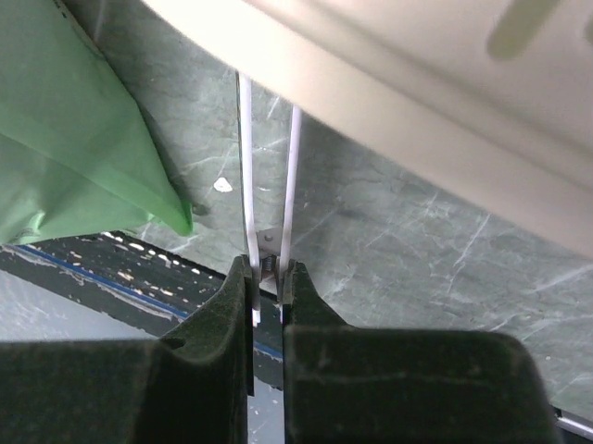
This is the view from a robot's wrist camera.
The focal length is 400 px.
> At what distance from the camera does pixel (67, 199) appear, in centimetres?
Somewhere near 16.7 centimetres.
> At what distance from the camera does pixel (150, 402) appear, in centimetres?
Somewhere near 3.2 centimetres.
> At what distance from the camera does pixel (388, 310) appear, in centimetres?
Somewhere near 22.1 centimetres.
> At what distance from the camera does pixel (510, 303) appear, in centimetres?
Somewhere near 18.8 centimetres.
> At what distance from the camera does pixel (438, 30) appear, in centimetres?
Somewhere near 11.5 centimetres.
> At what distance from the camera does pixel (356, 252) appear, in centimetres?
Somewhere near 19.9 centimetres.
